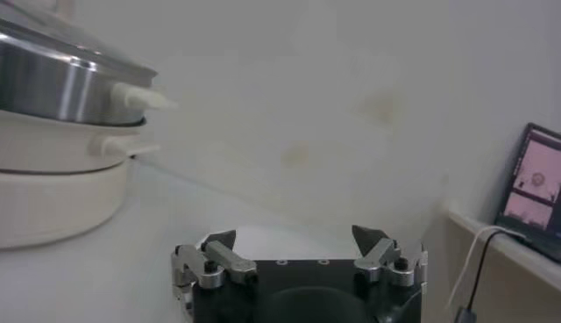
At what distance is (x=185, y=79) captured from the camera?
0.665 m

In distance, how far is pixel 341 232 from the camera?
28.23 inches

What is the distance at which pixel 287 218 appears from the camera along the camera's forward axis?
0.681 metres

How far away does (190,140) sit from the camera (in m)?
0.681

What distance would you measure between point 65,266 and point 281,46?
1.843 feet

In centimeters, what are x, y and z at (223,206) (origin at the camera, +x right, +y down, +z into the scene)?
(-12.6, 8.4, 61.3)

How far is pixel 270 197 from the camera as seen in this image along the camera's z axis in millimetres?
702

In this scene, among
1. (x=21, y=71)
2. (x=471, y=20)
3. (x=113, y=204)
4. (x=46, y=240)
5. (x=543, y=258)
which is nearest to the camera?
(x=21, y=71)

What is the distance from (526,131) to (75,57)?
2.881 ft

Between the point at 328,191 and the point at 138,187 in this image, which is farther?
the point at 328,191

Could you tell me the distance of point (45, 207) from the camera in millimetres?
304

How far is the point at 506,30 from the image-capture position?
25.45 inches

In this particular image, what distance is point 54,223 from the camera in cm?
31.8

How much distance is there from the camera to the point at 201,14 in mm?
646

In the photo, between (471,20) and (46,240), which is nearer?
(46,240)

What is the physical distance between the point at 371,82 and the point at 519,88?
34.8 centimetres

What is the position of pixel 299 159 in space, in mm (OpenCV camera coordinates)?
(40, -18, 690)

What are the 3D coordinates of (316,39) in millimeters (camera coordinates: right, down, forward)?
(75, -285, 649)

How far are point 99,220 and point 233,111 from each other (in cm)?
38.0

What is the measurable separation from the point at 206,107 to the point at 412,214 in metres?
0.561

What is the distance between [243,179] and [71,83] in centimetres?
44.5

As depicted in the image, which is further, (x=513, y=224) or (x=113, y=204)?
(x=513, y=224)

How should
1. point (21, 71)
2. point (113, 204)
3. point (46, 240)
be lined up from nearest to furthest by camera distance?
point (21, 71), point (46, 240), point (113, 204)
